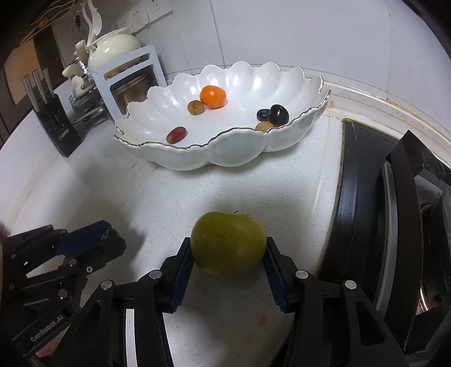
1. With the green apple as the fixed target, is the white scalloped bowl located at (221, 137) moved down or up in the image?
down
2. Is the green apple narrow enough to be grasped by fingers that can open only to 0.1 meters? Return a boolean.
True
3. In the image, to move the green apple to the blueberry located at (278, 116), is the direction down or up?
up
4. Compared with the blueberry, is the green apple farther from the camera or closer to it?
closer
5. To reach the white scalloped bowl located at (221, 137), which is stationary, would the blueberry move closer to the camera or farther from the camera?
closer
